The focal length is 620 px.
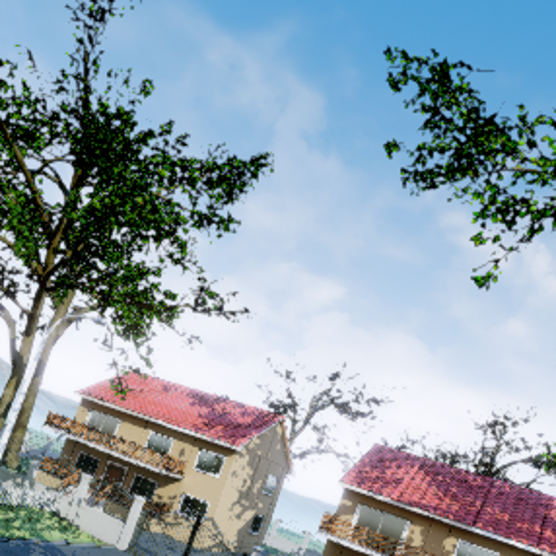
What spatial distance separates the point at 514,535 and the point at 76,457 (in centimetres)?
2794

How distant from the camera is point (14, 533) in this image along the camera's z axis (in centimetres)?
2194

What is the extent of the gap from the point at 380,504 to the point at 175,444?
13.6 metres

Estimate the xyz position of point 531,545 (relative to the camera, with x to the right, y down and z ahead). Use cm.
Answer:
(1244, 1327, 3005)

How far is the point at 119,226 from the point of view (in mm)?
22576

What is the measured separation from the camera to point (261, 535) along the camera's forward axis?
43718 millimetres

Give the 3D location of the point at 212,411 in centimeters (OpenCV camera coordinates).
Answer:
(-451, 933, 4171)

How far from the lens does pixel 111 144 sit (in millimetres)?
28053

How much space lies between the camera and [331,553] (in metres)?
33.1

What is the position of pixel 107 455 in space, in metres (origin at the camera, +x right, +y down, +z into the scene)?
(-11.68, 12.28, 40.30)

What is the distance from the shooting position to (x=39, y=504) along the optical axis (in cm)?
2884

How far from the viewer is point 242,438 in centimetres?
3796

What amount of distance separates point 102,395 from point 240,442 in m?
11.4

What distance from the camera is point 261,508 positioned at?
140ft

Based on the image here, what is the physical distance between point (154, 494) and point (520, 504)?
71.0 ft

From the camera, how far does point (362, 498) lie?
33902mm
